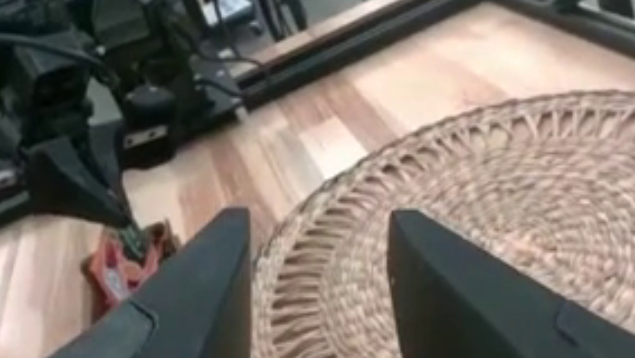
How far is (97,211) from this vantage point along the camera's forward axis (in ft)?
1.587

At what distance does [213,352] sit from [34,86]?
0.460 meters

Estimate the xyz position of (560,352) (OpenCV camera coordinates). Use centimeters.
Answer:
(2.1, 1.5, 6.9)

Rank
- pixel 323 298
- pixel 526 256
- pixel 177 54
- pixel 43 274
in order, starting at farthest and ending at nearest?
pixel 177 54 → pixel 43 274 → pixel 323 298 → pixel 526 256

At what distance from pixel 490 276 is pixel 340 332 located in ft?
1.276

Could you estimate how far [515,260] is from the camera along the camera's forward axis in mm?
463

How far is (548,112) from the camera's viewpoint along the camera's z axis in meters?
0.591

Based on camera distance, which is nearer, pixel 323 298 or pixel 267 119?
pixel 323 298

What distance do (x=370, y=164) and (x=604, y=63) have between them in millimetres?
217

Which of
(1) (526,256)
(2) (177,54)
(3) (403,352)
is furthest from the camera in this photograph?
(2) (177,54)

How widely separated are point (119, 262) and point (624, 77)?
0.421m

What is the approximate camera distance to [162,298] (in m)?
0.077

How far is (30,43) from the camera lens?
0.479 meters

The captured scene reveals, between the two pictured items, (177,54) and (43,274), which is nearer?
(43,274)

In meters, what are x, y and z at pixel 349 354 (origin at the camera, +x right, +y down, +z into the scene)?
(0.018, 0.103, 0.447)

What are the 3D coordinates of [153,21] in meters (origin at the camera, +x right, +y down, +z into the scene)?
(-0.173, -0.165, 0.737)

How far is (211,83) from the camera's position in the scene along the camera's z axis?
81.6 cm

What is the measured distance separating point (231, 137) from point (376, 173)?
0.224 meters

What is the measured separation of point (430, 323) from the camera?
0.092 meters

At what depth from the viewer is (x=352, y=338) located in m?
0.457

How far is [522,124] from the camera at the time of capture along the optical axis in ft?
1.936

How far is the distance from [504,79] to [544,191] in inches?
7.45

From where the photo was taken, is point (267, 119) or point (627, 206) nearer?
point (627, 206)
